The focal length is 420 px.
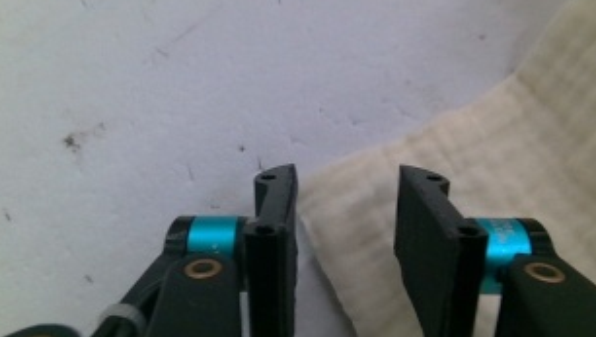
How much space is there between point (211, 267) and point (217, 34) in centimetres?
10.2

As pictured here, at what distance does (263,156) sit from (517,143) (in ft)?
0.238

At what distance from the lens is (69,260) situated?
0.378 feet

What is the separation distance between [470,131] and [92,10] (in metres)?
0.137

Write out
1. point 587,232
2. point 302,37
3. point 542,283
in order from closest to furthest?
point 542,283, point 587,232, point 302,37

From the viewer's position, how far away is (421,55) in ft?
0.478

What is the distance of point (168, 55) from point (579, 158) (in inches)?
5.02

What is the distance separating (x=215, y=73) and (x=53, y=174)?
0.058 metres

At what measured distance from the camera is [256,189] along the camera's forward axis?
0.093 m

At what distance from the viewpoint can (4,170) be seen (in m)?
0.127

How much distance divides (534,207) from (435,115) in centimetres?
4.4

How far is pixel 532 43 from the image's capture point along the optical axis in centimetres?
14.8

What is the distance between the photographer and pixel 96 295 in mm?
111

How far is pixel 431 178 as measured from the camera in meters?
0.092

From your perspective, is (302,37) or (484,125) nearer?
(484,125)

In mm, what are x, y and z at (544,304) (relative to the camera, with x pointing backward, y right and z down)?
(-59, 35, 20)

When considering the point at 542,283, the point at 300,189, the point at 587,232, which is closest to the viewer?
the point at 542,283

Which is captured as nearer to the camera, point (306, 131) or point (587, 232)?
point (587, 232)

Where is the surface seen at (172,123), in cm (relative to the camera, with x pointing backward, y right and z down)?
(-13.4, -3.9, -1.4)

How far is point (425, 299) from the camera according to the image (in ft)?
0.258

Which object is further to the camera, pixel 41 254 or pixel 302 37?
pixel 302 37

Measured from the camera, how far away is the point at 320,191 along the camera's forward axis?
123 millimetres

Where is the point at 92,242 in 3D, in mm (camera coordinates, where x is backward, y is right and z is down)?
(-117, -57, 21)
